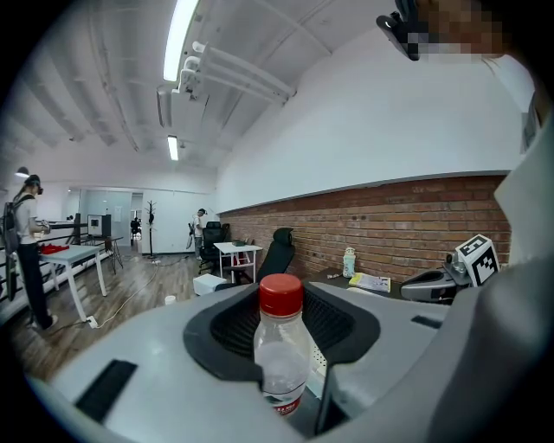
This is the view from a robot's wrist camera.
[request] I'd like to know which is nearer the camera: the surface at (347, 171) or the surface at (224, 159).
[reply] Should be the surface at (347, 171).
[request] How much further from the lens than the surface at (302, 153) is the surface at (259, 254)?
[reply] Approximately 0.89 metres.
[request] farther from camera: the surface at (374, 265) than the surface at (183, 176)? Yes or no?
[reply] No
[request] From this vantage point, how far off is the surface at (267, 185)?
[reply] Its depth is about 1.75 metres.
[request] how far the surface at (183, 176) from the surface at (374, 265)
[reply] I get 5.26 metres.
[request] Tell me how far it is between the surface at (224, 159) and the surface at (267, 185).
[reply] I get 2.94 metres.
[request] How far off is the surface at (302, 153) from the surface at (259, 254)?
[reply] Approximately 1.63 metres.
